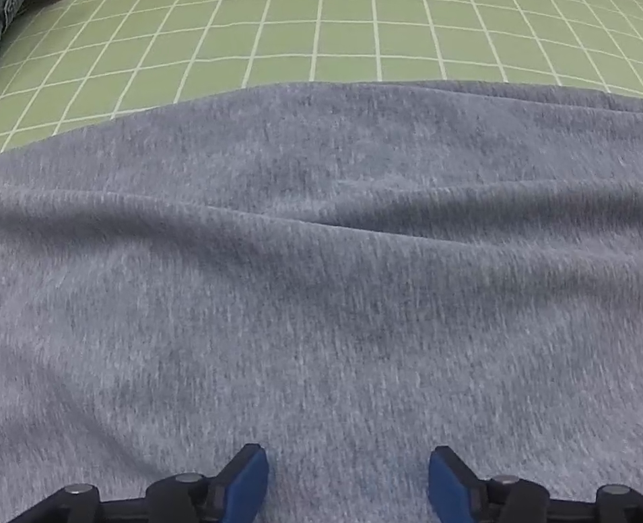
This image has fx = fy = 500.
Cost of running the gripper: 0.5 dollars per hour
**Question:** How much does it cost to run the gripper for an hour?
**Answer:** 0.5 dollars

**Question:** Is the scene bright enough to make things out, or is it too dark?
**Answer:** Bright enough

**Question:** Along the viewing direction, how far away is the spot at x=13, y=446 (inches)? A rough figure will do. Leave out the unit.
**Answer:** 6

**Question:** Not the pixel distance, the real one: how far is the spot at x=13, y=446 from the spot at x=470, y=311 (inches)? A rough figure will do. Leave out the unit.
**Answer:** 7

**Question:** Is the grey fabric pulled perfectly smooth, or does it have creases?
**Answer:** It has creases

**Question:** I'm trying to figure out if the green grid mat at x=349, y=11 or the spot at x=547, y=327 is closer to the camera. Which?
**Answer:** spot at x=547, y=327

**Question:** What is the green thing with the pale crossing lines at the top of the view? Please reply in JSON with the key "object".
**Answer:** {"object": "green surface or cover with a white grid pattern"}

